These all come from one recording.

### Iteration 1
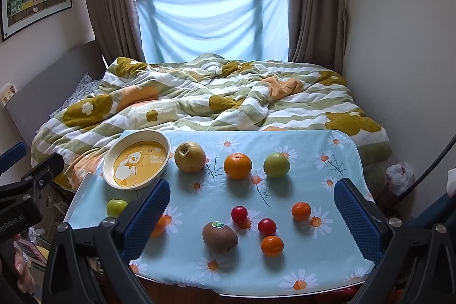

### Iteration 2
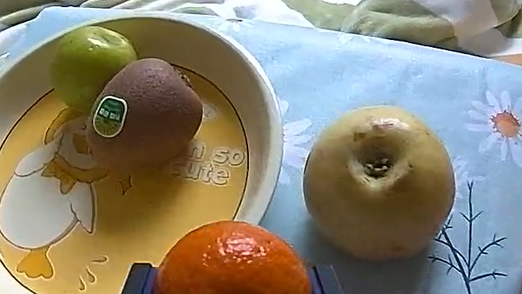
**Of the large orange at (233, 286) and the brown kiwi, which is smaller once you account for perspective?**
the large orange

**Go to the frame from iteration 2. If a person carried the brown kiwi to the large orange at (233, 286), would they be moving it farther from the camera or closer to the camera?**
closer

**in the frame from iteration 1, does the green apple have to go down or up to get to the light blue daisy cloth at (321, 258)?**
down

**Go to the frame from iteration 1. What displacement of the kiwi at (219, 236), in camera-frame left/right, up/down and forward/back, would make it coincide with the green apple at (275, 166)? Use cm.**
10.0 cm to the right, 9.3 cm up and 11.5 cm forward

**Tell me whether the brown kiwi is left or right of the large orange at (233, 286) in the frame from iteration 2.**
left

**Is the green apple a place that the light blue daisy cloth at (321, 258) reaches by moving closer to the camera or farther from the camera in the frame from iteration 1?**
farther

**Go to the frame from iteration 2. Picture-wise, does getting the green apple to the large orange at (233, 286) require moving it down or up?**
down

